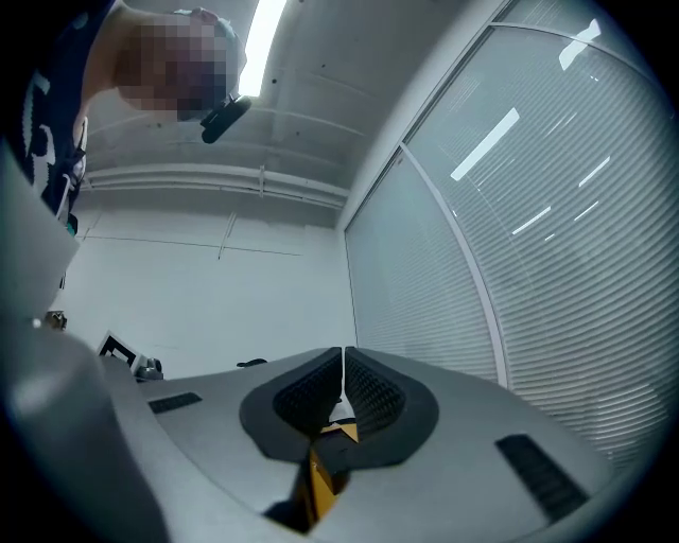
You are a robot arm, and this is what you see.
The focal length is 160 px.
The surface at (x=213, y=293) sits 131.2 cm from the camera.
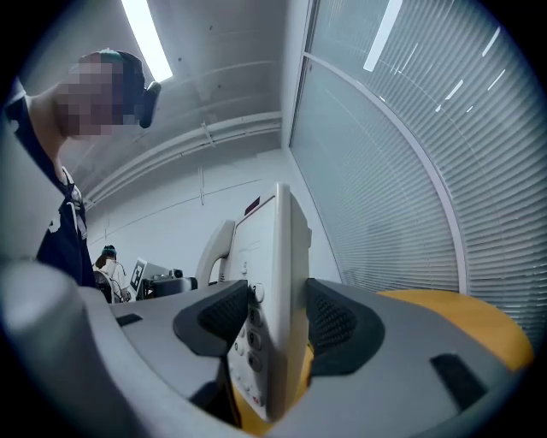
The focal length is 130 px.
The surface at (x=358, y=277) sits 91.6 cm from the camera.
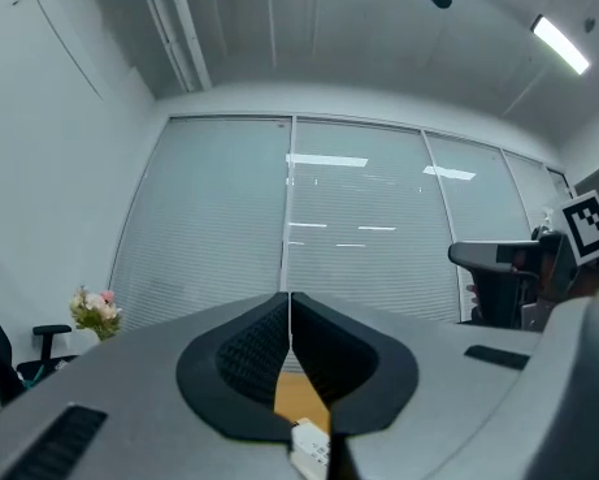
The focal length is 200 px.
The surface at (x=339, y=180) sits 124.5 cm from the camera.
